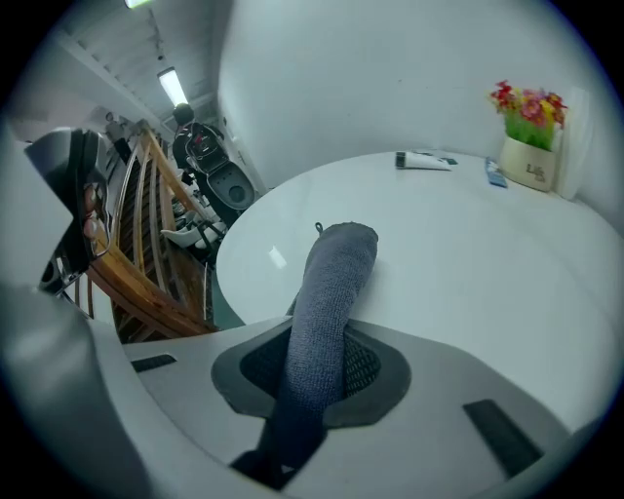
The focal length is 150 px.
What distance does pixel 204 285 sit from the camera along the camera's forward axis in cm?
138.6

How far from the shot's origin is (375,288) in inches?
4.84

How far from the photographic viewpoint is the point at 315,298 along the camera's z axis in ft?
0.281

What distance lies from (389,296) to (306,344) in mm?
79

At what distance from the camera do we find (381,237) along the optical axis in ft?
0.540

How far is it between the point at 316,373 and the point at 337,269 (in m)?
0.064

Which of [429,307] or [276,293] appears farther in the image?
[276,293]

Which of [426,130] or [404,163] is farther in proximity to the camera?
[426,130]

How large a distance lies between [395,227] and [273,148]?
140.3cm

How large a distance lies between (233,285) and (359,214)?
20.8 centimetres

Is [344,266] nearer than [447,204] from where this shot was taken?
Yes

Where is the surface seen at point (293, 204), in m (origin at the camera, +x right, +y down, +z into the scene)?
(-0.044, -0.096, 0.322)

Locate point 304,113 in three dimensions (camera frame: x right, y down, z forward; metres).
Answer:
(-0.049, -0.720, 0.636)

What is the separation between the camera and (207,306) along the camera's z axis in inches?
45.80

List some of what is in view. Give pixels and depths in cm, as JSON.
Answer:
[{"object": "dark blue-grey cloth", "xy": [327, 302], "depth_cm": 8.3}]

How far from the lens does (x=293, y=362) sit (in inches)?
2.85

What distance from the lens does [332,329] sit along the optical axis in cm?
7.8

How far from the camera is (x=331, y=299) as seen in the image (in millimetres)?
84
